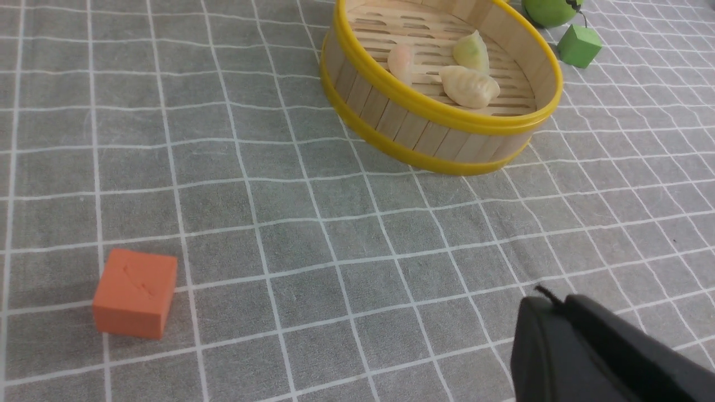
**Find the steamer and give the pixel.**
(435, 119)

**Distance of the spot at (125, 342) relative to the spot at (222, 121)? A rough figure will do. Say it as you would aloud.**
Nineteen centimetres.

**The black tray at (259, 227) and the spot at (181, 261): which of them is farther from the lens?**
Not in frame.

